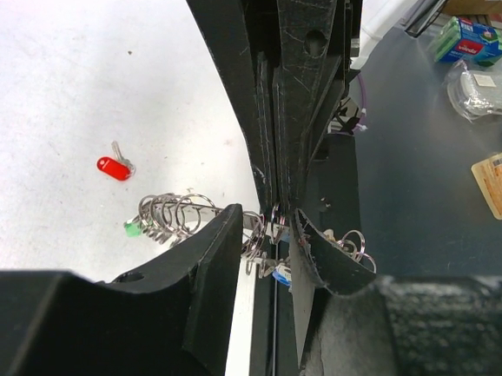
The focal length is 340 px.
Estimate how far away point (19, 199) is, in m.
0.435
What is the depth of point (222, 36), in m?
0.125
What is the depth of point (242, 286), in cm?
46.6
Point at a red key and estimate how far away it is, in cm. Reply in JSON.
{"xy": [108, 166], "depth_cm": 47.4}
